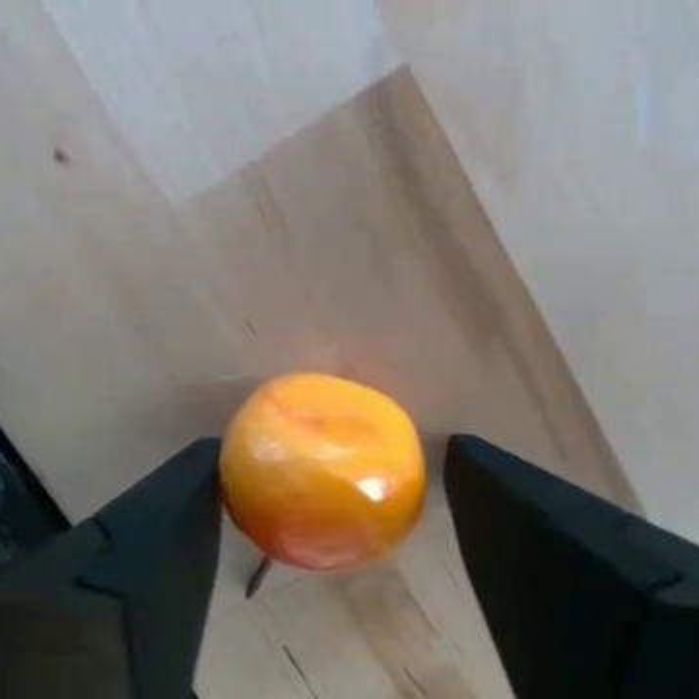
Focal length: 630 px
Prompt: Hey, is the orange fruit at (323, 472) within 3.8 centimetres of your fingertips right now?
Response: Yes

